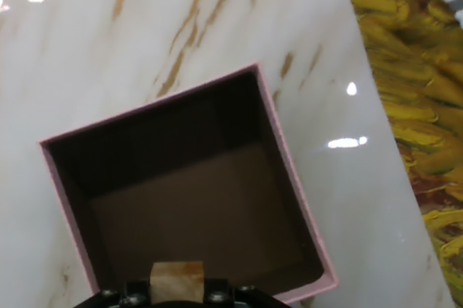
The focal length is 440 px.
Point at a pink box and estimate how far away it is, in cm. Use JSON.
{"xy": [176, 180], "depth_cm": 33.4}
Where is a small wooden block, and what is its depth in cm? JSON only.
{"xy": [169, 277], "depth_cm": 14.6}
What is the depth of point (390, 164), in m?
0.335
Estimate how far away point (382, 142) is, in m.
0.335
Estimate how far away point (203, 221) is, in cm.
33.4
